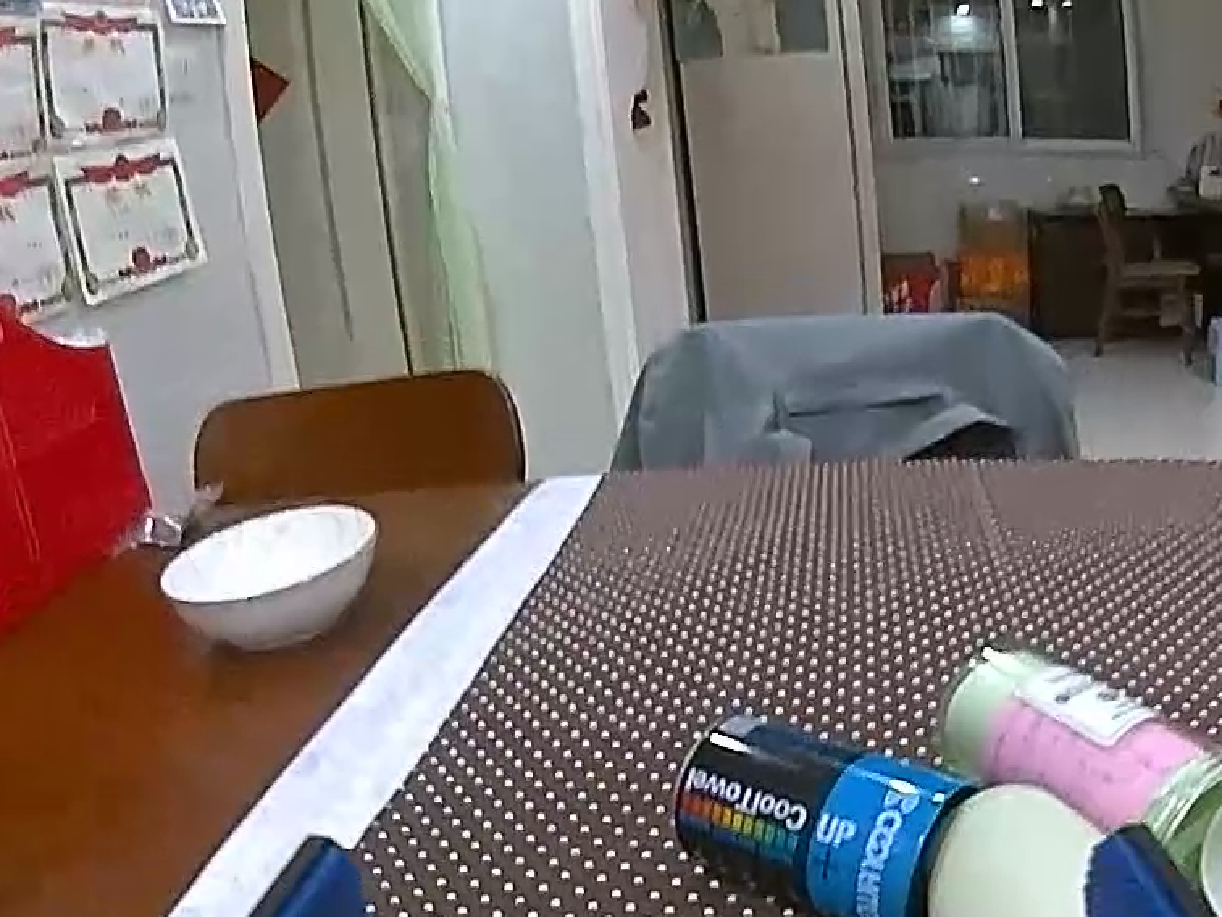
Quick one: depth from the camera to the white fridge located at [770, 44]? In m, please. about 3.530 m
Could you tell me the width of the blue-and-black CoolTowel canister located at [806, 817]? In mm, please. about 61 mm
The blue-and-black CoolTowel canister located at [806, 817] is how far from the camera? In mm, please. about 360 mm
